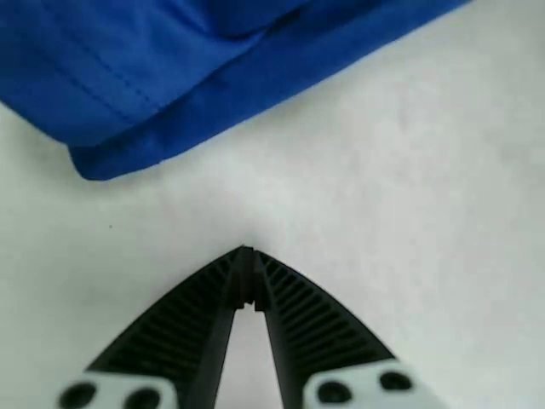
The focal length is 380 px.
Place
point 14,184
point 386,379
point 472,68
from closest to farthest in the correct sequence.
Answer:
point 386,379, point 472,68, point 14,184

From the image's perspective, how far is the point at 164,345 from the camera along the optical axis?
0.286ft

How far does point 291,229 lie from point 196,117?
0.144 feet

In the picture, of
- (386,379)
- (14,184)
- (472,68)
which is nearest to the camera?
(386,379)

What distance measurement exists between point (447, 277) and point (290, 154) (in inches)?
2.42

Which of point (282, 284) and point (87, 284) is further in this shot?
point (87, 284)

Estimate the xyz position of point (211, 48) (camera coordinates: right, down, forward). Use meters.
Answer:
(-0.016, -0.040, 0.100)

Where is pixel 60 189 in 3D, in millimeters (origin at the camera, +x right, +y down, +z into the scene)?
(-67, -5, 122)

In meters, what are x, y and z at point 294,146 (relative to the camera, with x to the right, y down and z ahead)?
(0.006, -0.017, 0.112)

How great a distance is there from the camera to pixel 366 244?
0.119m

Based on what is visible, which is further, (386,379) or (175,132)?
(175,132)

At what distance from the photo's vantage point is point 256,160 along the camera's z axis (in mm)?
114

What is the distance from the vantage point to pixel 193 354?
85 mm

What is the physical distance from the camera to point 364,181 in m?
0.113

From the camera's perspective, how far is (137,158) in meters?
0.112

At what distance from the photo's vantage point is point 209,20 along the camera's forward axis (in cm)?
9.9

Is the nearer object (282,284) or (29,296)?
(282,284)

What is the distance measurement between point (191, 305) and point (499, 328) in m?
0.097

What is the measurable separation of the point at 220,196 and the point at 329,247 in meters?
0.037

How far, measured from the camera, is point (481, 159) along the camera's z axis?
0.356ft

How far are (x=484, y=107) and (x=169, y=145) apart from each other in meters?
0.088

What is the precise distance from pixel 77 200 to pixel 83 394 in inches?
2.66

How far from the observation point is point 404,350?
12.7 cm
